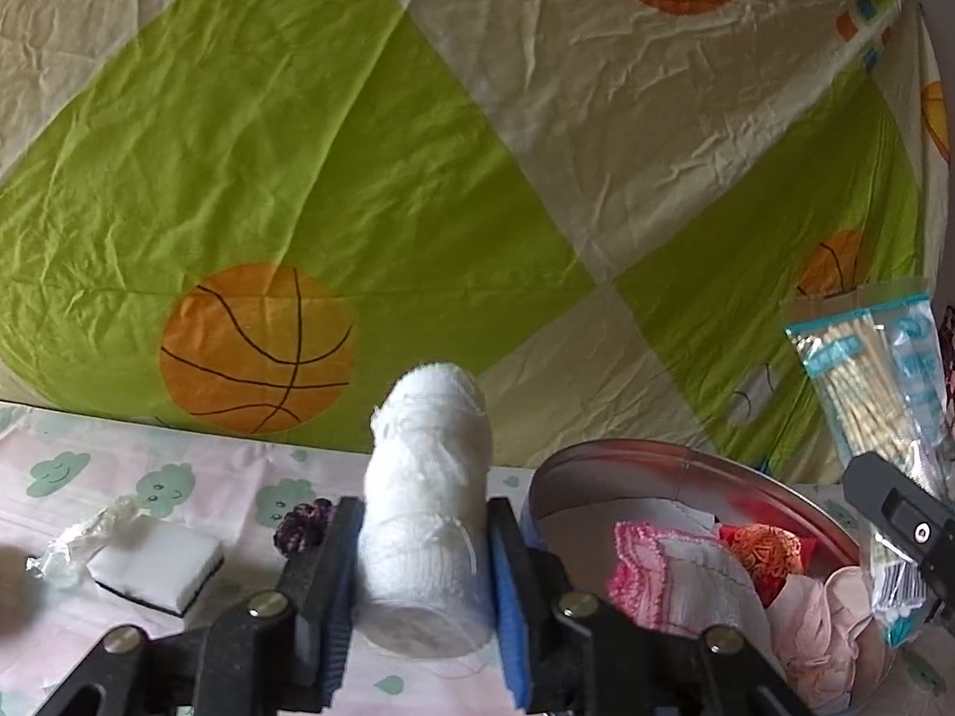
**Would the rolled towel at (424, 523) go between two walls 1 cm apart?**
no

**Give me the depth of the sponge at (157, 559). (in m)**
roughly 0.217 m

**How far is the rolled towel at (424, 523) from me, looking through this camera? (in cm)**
roughly 10.0 cm

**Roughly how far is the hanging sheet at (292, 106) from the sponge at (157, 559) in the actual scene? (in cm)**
roughly 27.8 cm

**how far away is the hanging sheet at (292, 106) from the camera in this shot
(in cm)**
roughly 26.5 cm

